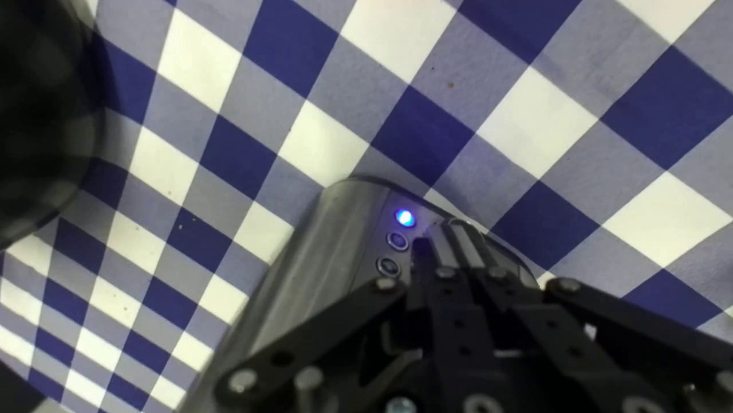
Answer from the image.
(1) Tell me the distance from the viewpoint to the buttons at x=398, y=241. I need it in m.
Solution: 0.200 metres
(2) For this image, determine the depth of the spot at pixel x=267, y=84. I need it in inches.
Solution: 9.6 inches
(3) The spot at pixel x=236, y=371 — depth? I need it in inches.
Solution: 3.5 inches
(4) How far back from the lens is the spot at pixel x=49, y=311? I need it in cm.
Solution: 41.4 centimetres
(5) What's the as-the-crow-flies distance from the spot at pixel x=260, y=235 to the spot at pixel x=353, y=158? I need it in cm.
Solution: 9.6 centimetres
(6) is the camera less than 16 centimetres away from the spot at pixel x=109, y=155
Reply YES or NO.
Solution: NO
